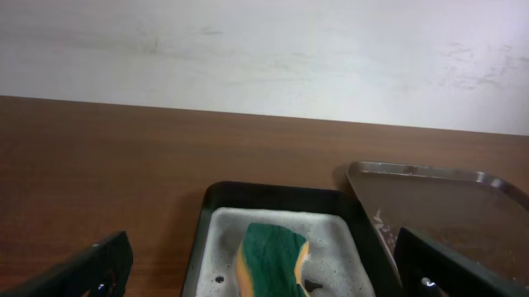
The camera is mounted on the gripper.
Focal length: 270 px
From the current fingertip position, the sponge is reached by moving 0.3 inches right, 5.2 inches down and 4.7 inches forward.
